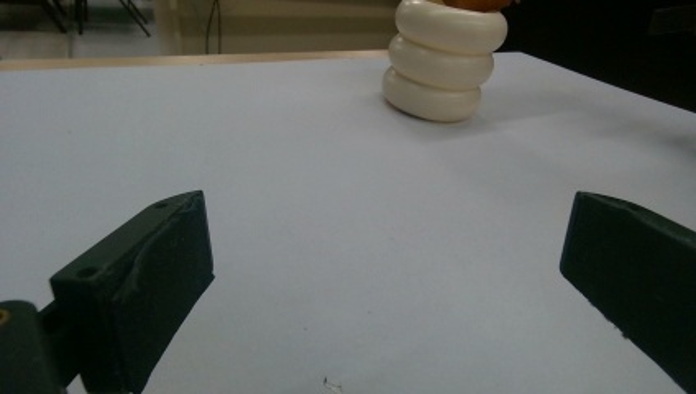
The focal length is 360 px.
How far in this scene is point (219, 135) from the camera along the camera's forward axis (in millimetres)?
272

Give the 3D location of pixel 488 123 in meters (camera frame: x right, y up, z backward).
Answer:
(0.145, 0.076, -0.368)

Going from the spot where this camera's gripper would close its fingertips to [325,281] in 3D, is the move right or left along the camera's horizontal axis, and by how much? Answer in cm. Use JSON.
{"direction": "left", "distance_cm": 2.1}

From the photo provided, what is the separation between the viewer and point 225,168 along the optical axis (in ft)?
0.783

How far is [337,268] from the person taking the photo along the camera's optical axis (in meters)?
0.182

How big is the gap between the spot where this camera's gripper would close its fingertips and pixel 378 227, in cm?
10.2

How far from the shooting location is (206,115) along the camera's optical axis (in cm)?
29.5

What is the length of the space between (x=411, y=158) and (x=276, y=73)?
0.207 meters

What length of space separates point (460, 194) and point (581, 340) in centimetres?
11.5

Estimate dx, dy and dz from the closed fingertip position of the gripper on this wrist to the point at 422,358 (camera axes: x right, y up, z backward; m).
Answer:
(0.021, -0.066, -0.037)

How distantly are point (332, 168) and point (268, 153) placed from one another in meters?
0.049

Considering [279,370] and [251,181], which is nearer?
[279,370]

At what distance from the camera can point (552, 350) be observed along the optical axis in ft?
0.527

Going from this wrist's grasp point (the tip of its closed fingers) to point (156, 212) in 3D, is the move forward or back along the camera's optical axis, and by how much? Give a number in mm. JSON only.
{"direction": "back", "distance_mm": 32}

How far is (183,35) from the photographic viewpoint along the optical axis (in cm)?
139.4

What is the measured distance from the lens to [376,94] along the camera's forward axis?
1.279 feet

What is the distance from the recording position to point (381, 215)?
0.222 metres

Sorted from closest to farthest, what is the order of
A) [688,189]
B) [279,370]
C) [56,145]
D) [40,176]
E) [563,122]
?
[279,370]
[40,176]
[56,145]
[688,189]
[563,122]

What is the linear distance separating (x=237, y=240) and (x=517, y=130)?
308 mm

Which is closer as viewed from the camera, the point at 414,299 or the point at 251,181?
the point at 414,299

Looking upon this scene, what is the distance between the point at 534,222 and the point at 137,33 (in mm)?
3376

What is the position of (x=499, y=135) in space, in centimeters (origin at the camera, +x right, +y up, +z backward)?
(14.9, 6.1, -34.9)

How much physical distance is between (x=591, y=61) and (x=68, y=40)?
3.118m

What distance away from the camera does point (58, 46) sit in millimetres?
2349

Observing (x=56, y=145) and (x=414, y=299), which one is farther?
(x=56, y=145)

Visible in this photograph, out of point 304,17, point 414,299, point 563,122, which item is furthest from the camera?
point 304,17

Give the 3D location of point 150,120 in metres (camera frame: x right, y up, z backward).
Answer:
(-0.154, 0.060, -0.275)
